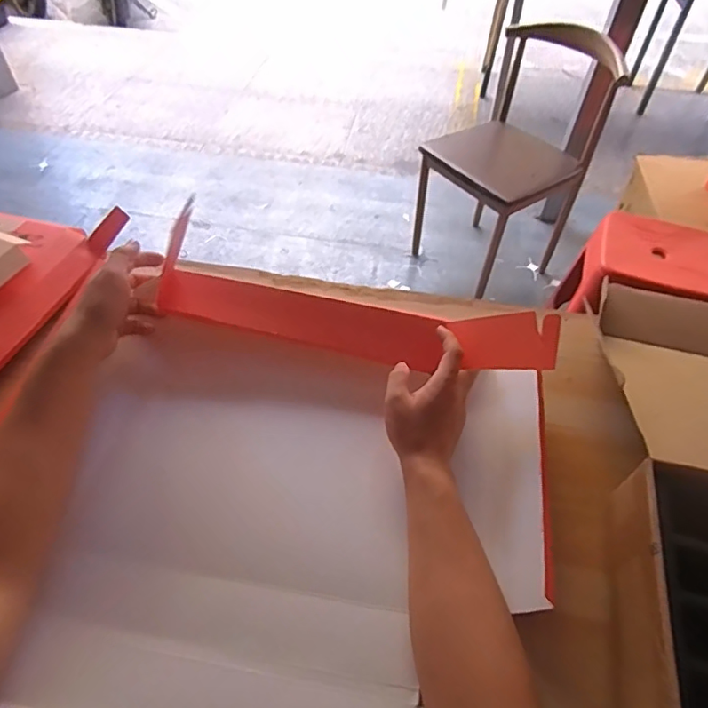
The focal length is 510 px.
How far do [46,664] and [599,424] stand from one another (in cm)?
59.9

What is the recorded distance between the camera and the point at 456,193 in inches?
103.71

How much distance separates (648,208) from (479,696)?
212.5cm

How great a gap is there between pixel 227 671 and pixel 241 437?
24.6cm

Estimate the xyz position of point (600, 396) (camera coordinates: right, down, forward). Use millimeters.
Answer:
(298, 52, 621)

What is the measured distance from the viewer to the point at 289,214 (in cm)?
244.6

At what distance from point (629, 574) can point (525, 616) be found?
0.099m

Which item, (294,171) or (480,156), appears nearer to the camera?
(480,156)

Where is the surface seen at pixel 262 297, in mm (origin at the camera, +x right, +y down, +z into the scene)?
(-113, -69, 627)

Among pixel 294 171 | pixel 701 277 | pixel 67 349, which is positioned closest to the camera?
pixel 67 349

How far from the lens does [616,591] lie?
1.502 feet

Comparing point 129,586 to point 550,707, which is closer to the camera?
point 550,707

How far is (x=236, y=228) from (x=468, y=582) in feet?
7.139

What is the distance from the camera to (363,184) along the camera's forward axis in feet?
8.642

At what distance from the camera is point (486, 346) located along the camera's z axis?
0.539 meters

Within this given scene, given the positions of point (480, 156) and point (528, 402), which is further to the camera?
point (480, 156)

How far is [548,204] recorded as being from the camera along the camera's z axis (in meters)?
2.390

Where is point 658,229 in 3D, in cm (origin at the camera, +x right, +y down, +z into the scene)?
(84.9, -34.4, 145.8)

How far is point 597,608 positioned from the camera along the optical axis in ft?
1.500

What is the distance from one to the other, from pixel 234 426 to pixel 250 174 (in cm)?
238.4

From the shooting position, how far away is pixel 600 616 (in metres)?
0.453

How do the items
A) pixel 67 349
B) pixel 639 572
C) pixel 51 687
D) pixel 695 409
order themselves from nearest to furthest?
pixel 51 687
pixel 639 572
pixel 67 349
pixel 695 409

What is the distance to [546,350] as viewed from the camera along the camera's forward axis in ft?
1.549
